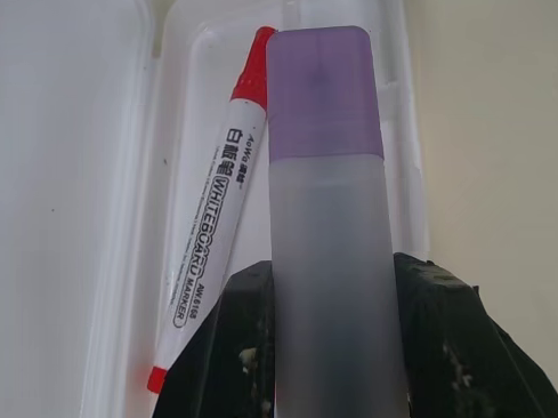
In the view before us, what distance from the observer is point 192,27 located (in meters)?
0.187

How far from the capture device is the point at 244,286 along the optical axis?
0.270 ft

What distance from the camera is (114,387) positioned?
0.130 m

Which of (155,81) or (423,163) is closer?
(423,163)

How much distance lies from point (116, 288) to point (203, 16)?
0.113 m

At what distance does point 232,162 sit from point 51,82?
2.36 inches

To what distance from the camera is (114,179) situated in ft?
0.501

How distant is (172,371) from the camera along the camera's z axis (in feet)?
0.212

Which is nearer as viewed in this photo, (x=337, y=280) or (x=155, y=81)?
(x=337, y=280)

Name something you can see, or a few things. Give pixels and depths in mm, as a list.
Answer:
- lavender marker [331,246]: 86 mm
- open case [35,187]: 131 mm

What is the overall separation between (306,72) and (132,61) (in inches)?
3.68

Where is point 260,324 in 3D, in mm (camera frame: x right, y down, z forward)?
(-3, 19, 71)

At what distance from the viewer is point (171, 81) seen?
175 mm

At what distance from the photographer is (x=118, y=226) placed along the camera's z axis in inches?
5.82

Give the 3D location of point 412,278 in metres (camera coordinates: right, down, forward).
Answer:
(0.025, 0.013, 0.083)

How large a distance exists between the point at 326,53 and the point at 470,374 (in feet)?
0.239

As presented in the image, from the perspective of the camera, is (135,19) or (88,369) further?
(135,19)

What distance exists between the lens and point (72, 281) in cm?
13.3
